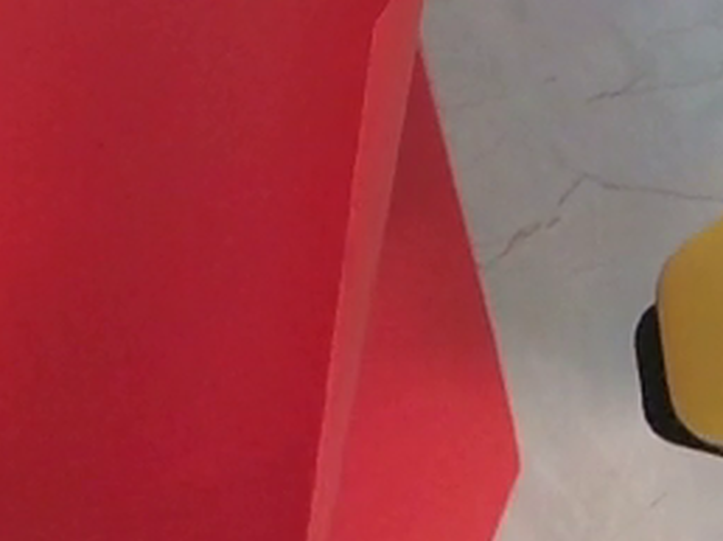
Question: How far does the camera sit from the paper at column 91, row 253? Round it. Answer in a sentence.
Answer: The paper at column 91, row 253 sits about 13 centimeters away.

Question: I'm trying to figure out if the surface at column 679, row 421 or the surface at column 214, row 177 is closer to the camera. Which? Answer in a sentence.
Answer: It's the surface at column 679, row 421.

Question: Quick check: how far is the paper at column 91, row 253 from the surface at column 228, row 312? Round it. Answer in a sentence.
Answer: That's roughly 2 centimeters.

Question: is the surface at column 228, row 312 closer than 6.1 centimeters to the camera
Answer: Nope

